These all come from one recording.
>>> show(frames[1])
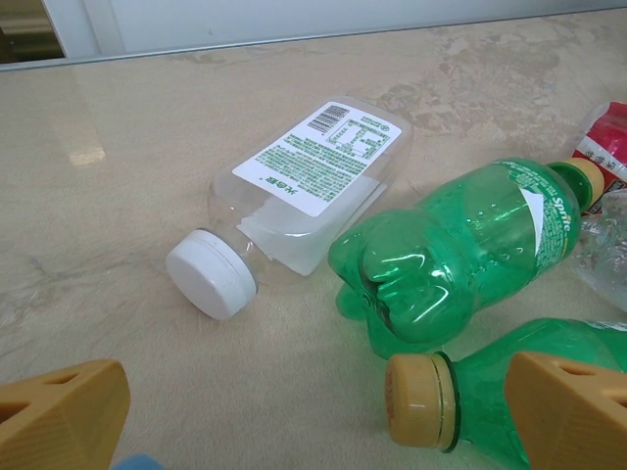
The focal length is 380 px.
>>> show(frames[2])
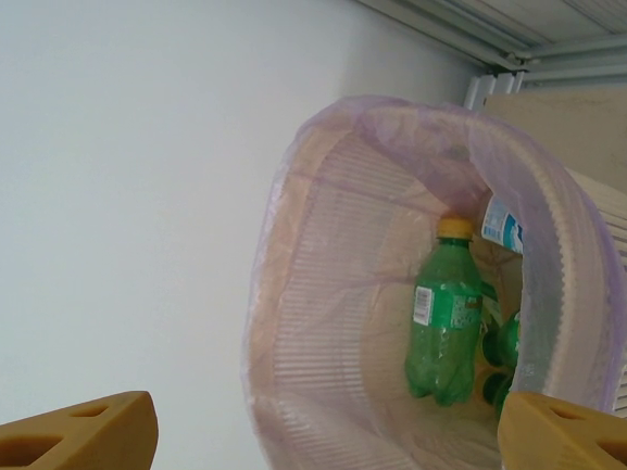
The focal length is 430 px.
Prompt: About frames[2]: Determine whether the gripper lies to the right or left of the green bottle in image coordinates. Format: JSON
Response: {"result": "left"}

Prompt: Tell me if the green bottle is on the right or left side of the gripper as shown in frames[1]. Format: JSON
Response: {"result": "right"}

